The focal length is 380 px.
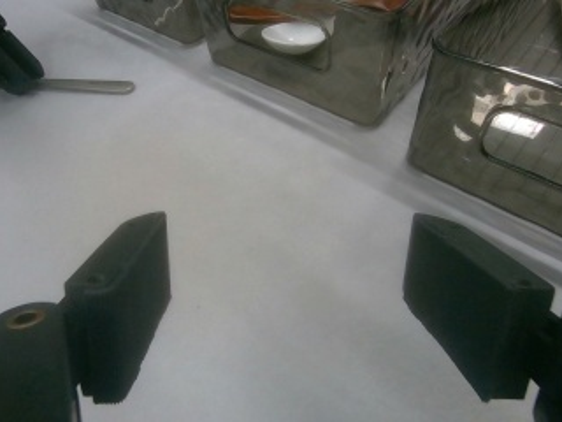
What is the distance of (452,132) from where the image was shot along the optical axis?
19.4 cm

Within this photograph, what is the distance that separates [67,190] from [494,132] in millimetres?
259

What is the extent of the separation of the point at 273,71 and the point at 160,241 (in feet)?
0.663

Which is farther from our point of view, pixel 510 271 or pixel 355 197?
pixel 355 197

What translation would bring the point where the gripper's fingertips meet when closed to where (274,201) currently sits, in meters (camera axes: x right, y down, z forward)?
(-0.004, -0.012, 0.110)

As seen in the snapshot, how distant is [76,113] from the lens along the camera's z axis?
0.283 m

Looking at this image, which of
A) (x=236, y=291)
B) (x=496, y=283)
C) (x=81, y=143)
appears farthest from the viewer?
(x=81, y=143)

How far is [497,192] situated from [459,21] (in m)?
0.084

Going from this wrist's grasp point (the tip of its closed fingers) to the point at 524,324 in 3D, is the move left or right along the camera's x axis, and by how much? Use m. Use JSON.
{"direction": "right", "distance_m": 0.043}

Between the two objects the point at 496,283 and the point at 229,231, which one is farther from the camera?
the point at 229,231

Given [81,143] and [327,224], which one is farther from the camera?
[81,143]

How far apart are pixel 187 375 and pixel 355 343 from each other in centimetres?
7.8

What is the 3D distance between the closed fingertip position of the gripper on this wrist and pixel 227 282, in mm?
93

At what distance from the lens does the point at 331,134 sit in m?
0.249

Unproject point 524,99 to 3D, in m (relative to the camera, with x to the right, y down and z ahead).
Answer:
(0.095, -0.044, 0.157)

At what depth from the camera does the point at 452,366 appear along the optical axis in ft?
0.551

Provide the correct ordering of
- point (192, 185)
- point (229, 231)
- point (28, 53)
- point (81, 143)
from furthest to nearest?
point (28, 53) → point (81, 143) → point (192, 185) → point (229, 231)

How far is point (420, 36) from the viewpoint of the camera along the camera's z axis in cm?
22.1

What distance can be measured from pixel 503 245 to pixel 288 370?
122 mm

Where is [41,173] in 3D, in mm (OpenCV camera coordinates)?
(-165, -26, 250)

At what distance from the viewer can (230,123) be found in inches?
10.33

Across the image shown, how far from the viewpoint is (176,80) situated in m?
0.295

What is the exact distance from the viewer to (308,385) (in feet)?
0.547

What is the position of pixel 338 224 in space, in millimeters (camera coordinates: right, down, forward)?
(31, 7, 212)

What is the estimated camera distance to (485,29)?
0.738ft

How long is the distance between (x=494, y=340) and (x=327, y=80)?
0.192 metres

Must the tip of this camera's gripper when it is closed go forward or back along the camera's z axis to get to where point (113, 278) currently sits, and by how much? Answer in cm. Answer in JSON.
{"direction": "back", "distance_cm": 4.6}
